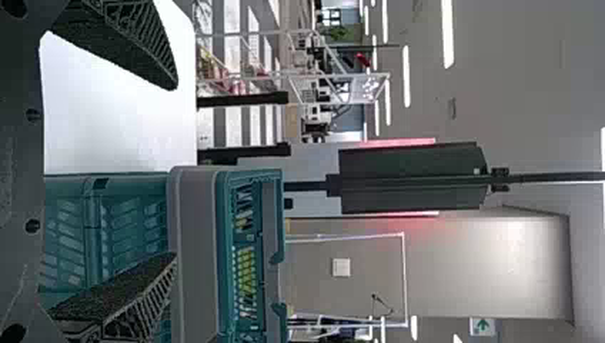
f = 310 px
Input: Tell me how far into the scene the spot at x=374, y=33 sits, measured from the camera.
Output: Close to 643.4 centimetres.
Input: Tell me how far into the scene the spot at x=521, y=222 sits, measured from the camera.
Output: Close to 212.6 centimetres.
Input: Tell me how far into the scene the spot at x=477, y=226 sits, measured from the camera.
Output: Close to 215.8 centimetres.
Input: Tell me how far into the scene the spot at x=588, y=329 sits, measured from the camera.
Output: Close to 192.6 centimetres.
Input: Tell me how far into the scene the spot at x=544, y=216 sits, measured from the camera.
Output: Close to 215.0 centimetres.
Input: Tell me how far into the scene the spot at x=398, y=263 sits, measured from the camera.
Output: Close to 221.9 centimetres.
